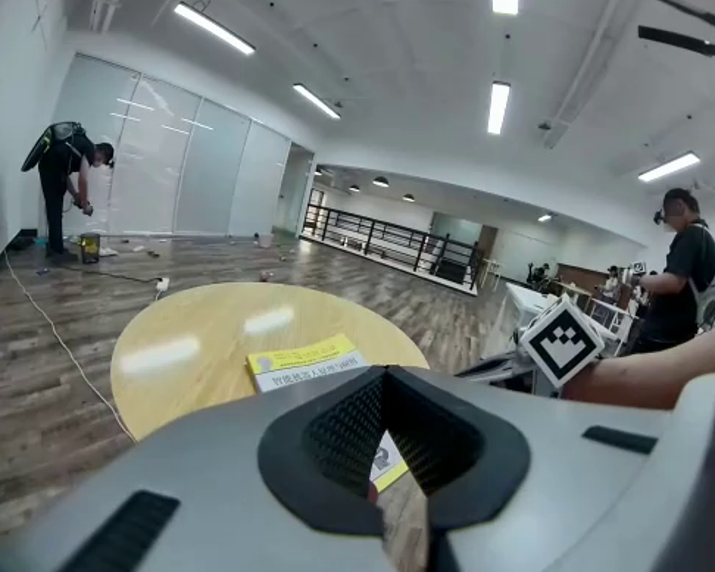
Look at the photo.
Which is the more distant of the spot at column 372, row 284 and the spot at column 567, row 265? My answer is the spot at column 567, row 265.
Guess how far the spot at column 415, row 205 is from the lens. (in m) The depth is 5.13m.
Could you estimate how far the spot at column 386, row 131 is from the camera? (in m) It's about 4.44m away.
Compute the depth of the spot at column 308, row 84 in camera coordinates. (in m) Around 3.65m.
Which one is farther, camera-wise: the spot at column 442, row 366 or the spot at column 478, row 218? The spot at column 478, row 218 is farther.
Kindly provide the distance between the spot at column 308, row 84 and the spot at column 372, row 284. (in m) About 4.46m apart.
